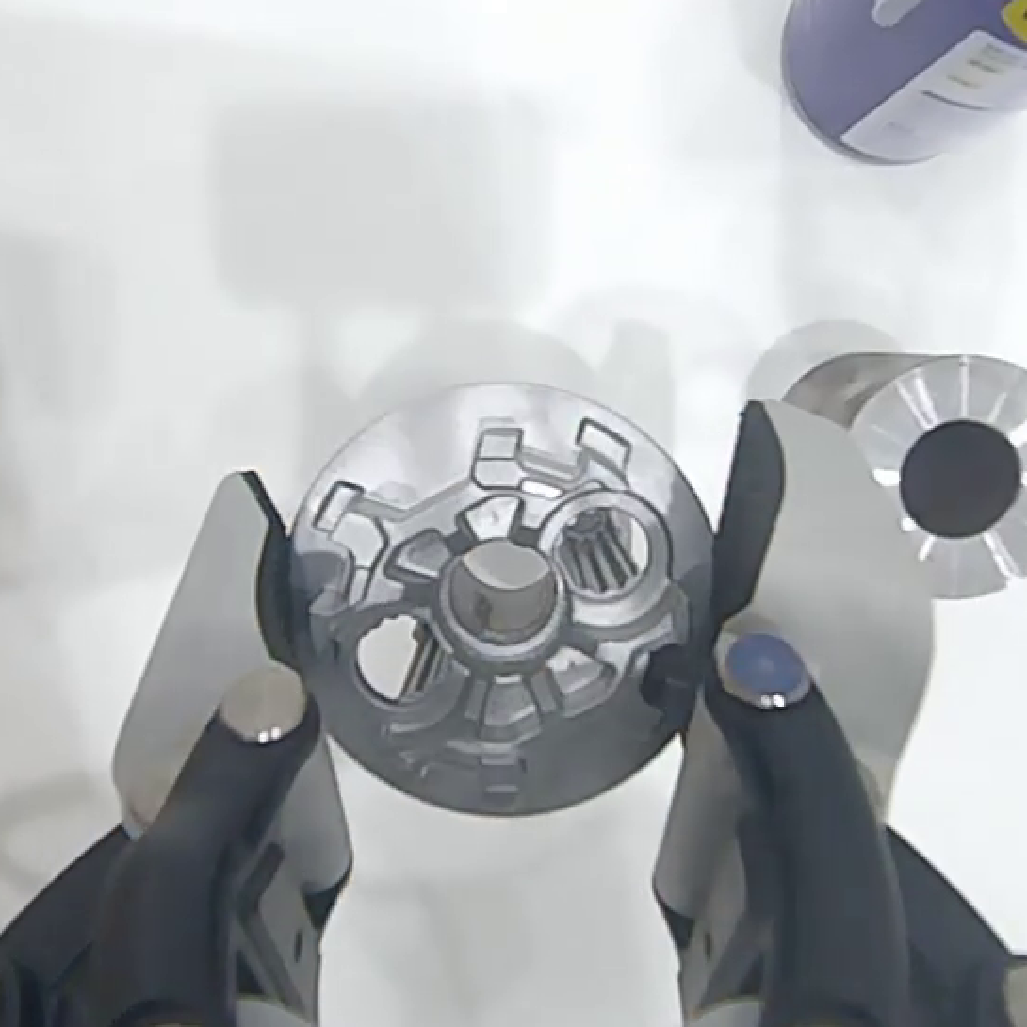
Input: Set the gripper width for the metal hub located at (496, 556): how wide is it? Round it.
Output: ~5 cm.
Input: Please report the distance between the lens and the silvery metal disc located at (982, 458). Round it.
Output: ~14 cm.
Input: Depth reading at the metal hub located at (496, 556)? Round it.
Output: ~10 cm.
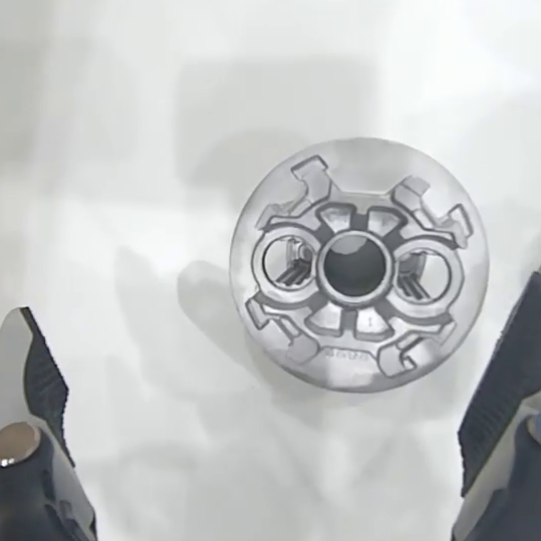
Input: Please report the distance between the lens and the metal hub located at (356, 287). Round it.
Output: ~11 cm.
